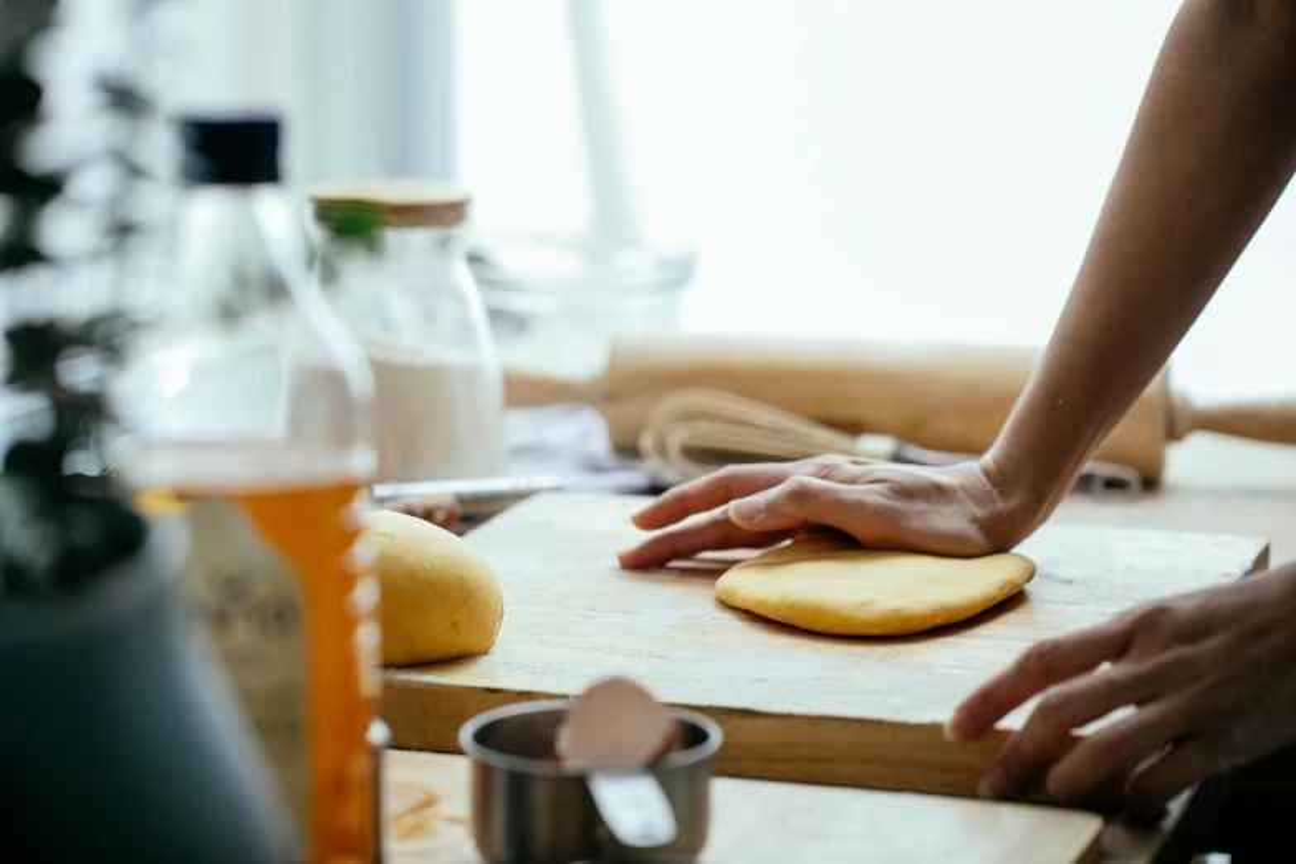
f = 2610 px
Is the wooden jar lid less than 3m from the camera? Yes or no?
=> yes
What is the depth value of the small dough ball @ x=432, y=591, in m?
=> around 1.23m
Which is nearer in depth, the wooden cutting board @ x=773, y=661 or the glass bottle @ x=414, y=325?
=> the wooden cutting board
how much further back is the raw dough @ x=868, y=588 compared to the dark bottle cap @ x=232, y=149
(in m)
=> around 0.46m
